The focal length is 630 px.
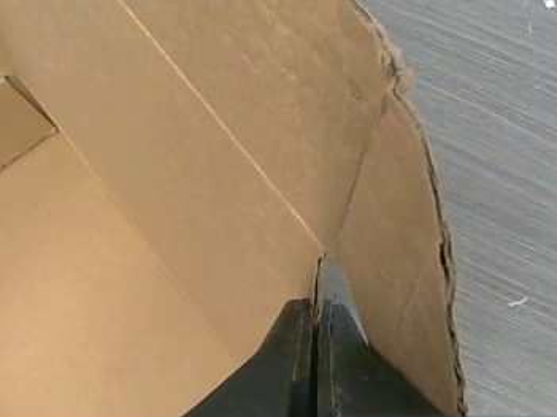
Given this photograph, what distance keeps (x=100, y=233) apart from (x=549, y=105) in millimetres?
305

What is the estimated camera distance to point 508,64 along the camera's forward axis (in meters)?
0.416

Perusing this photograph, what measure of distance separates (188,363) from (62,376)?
7.6 cm

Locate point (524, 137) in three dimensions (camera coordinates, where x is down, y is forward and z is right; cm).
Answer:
(-4.7, 40.2, 16.2)

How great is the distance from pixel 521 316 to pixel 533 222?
0.061 m

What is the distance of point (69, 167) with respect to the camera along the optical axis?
1.354 ft

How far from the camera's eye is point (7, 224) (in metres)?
0.405

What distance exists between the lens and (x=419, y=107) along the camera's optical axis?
41.4 centimetres

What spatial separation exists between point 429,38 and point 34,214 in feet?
0.935

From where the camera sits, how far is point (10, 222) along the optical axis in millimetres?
405

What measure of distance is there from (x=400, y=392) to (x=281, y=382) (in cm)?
1.8

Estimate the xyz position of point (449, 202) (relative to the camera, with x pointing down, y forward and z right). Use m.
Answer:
(-0.004, 0.397, 0.111)

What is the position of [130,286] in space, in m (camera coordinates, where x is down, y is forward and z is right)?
(0.048, 0.389, -0.090)

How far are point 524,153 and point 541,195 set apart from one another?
31 millimetres

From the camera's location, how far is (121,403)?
369 mm

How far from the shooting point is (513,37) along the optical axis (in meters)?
0.420

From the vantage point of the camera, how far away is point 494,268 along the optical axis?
382mm

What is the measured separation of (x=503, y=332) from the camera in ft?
1.221
